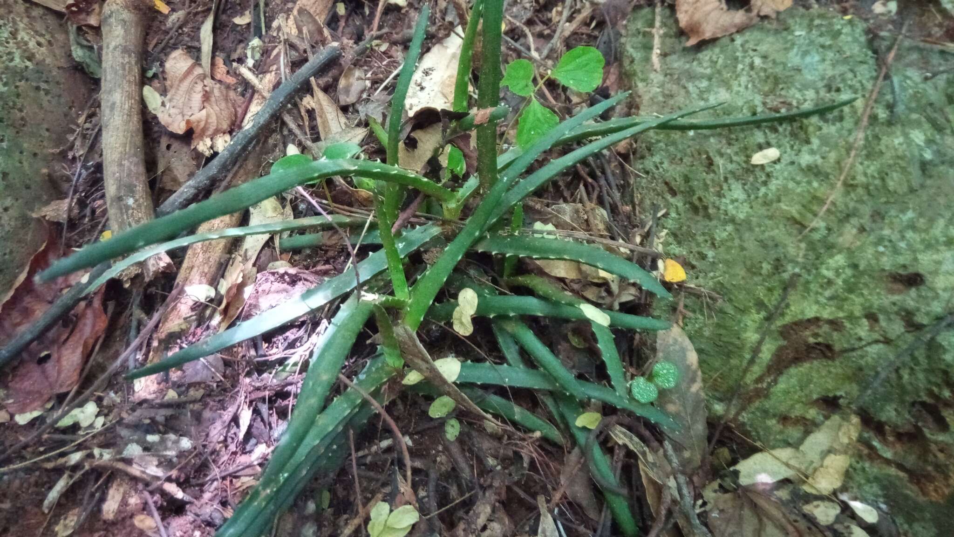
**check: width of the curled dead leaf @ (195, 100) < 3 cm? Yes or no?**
No

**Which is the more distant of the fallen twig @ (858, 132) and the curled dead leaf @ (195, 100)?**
The curled dead leaf

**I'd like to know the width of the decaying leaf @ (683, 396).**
3.7 cm

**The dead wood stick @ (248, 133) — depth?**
54.9 cm

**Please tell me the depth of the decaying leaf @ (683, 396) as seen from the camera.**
46.8 cm

